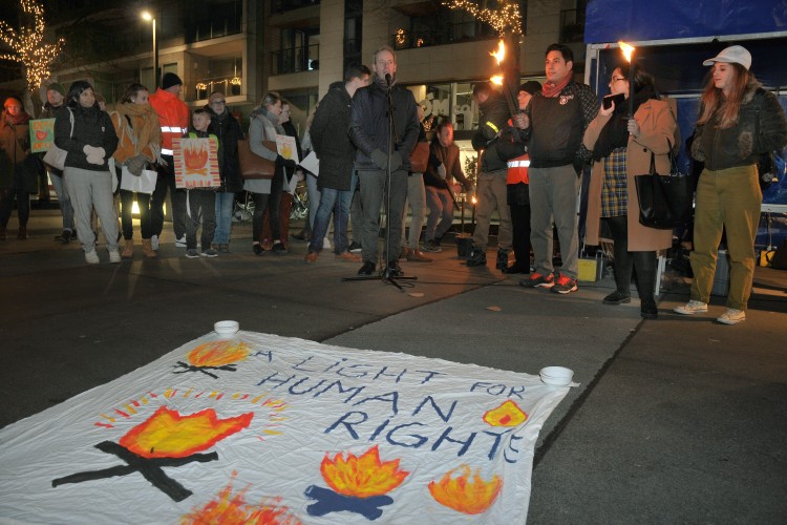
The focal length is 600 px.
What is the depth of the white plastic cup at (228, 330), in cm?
336.3
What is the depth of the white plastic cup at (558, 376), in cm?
266.2
